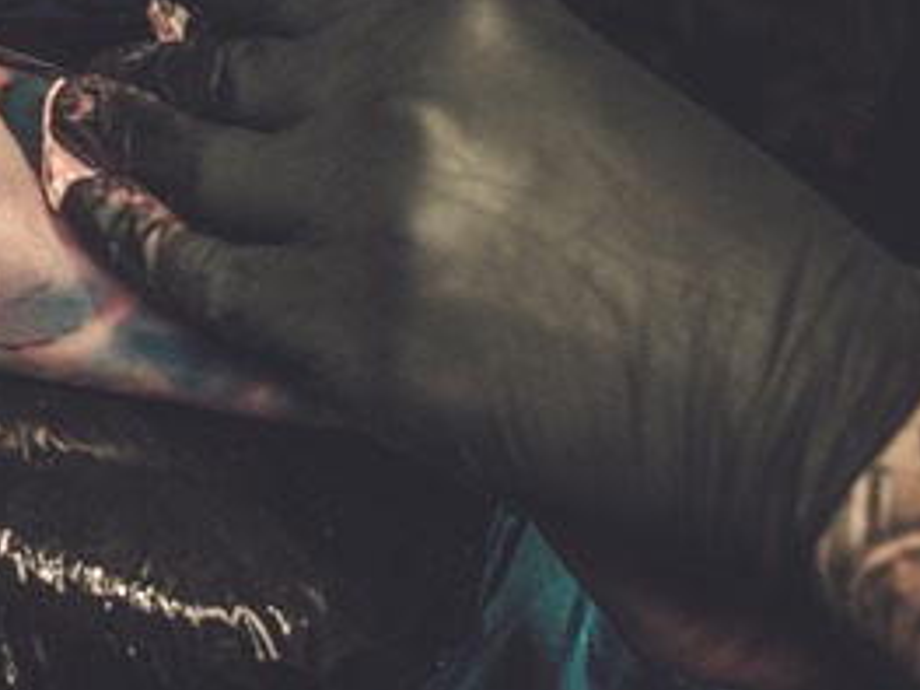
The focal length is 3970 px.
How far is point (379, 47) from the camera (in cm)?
79.3
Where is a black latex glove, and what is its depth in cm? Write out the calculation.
Location: (512, 253)
Edges: (106, 64), (883, 436)
Apparent span = √((883 − 106)² + (436 − 64)²) = 861 px
Actual span ≈ 16.9 cm
Distance from the camera = focal length × actual span / apparent span = 3970 × 16.9 / 861 = 77.9 cm
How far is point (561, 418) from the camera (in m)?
0.78
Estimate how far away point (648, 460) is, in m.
0.78
